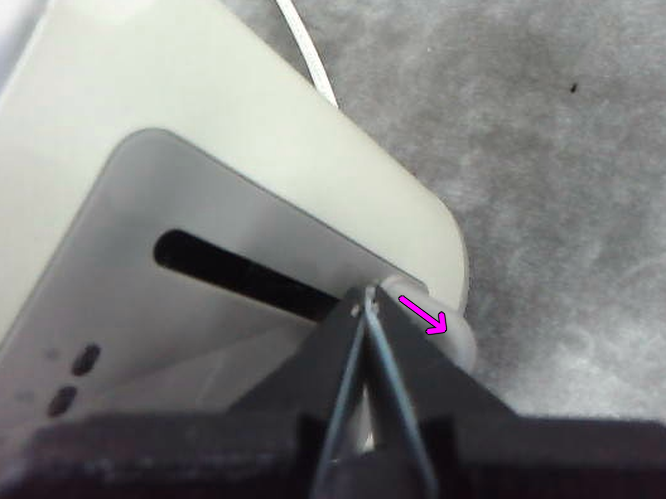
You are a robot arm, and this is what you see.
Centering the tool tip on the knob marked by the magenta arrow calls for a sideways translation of 0.019 meters to the right.
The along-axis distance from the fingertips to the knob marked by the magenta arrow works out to 0.021 meters.
